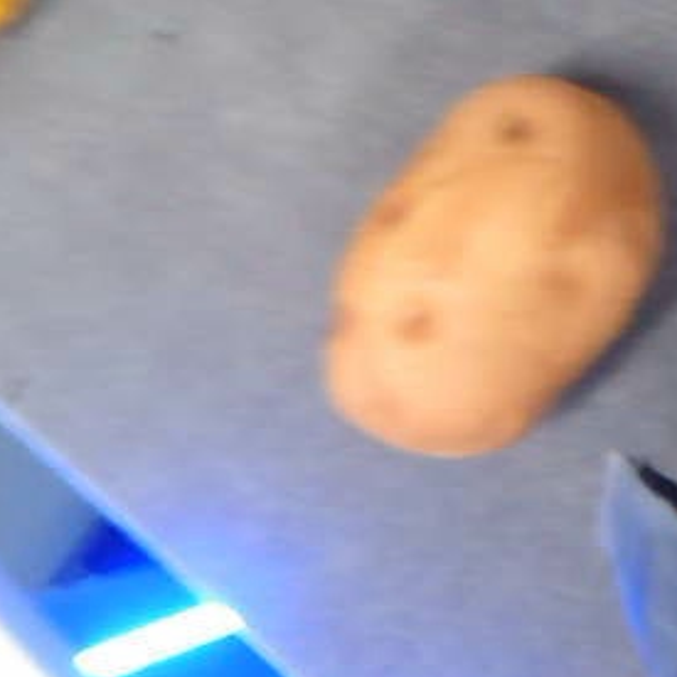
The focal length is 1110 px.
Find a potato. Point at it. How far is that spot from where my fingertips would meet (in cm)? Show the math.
Where the fingertips would meet: pixel (245, 480), depth ≈ 13.4 cm
Potato: pixel (503, 259), depth ≈ 23.5 cm
Ahead = object depth - fingertip depth = 23.5 - 13.4 = 10.1 cm
Right of the fingertips ≈ 5.5 cm
Down from the fingertips ≈ -2.7 cm
Distance = √(ahead² + right² + down²) = √(10.1² + 5.5² + (-2.7)²) = 11.8 cm
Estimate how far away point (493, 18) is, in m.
0.29
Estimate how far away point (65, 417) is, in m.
0.33
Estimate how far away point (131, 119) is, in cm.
33.2
